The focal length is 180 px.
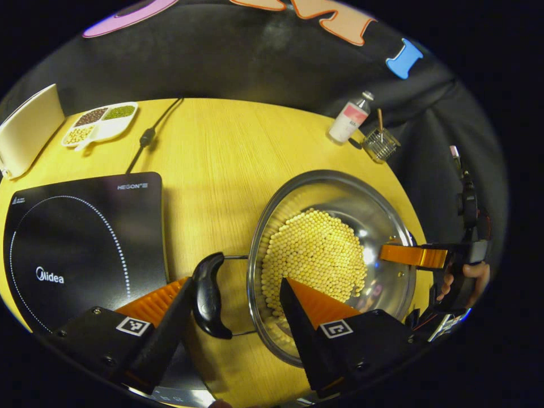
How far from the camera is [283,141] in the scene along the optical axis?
1.091ft

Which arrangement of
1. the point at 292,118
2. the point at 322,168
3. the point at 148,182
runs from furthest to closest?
the point at 292,118, the point at 322,168, the point at 148,182

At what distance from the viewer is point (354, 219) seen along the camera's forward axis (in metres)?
0.264

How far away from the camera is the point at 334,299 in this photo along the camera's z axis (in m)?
0.108

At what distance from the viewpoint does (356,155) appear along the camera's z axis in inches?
17.19

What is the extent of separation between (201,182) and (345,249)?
0.232m

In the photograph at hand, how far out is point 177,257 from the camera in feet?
0.520

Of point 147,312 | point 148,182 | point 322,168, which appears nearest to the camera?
point 147,312

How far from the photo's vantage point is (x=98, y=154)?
167 millimetres

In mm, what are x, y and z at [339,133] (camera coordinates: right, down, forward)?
(169, -189, 385)

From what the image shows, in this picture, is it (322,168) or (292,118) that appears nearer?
(322,168)

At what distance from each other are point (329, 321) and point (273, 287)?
112 millimetres

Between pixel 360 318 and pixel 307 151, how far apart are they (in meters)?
0.335

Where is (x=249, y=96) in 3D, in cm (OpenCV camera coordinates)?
(-4.1, -30.0, 36.9)

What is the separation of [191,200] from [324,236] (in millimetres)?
185

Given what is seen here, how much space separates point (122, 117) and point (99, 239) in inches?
10.77

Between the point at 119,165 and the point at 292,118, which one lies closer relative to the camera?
the point at 119,165

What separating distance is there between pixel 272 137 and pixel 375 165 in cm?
33.6

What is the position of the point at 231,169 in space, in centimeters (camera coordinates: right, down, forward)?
(-5.6, -5.6, 24.8)

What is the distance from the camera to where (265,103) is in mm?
402

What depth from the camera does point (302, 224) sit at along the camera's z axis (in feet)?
0.781

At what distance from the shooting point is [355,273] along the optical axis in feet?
0.781
